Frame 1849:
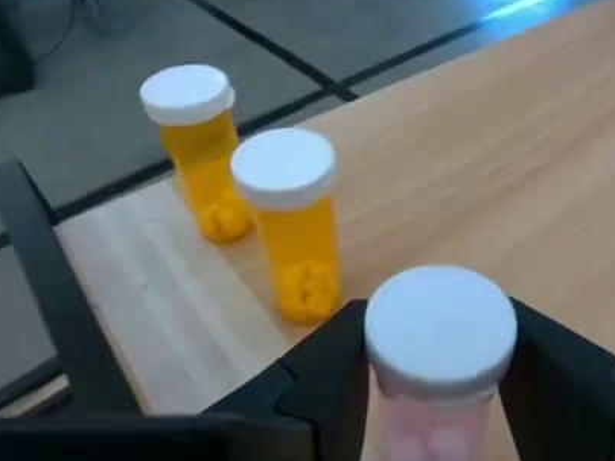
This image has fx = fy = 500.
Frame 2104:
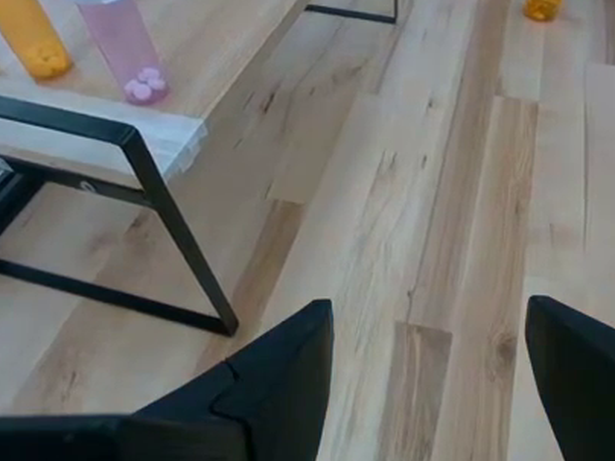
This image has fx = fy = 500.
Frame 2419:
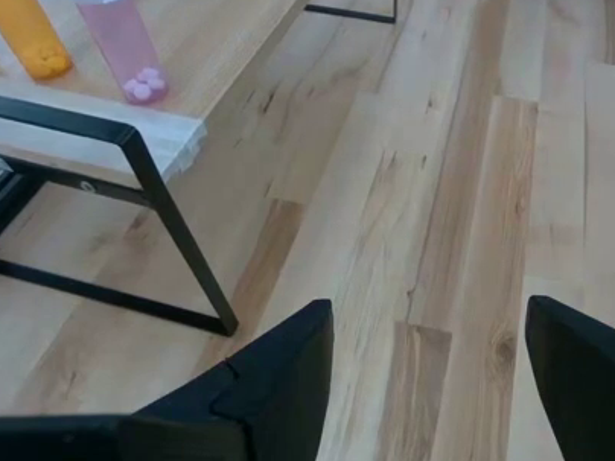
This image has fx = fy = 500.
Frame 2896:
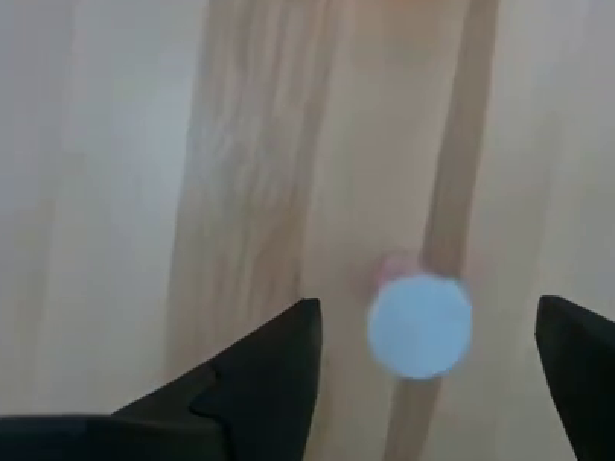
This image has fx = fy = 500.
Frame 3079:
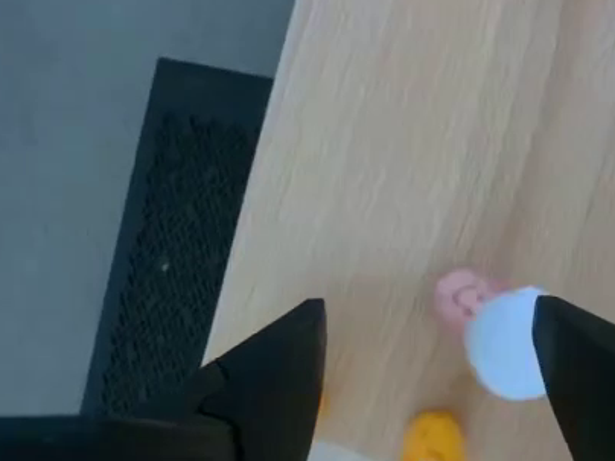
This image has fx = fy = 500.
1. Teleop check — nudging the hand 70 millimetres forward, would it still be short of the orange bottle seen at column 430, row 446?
no
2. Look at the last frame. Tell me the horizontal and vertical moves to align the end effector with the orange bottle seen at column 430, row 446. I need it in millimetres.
right: 5, down: 64
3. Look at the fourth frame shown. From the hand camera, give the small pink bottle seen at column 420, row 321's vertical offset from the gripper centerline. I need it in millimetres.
down: 9
